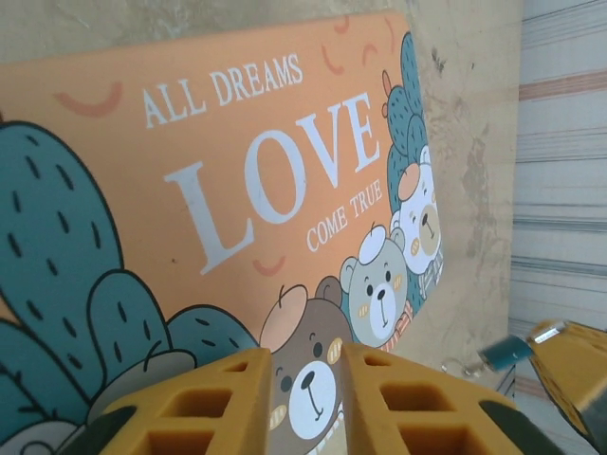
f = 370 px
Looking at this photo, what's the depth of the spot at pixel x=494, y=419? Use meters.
0.060
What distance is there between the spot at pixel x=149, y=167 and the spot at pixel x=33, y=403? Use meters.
0.046
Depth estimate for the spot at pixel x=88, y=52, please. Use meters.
0.066
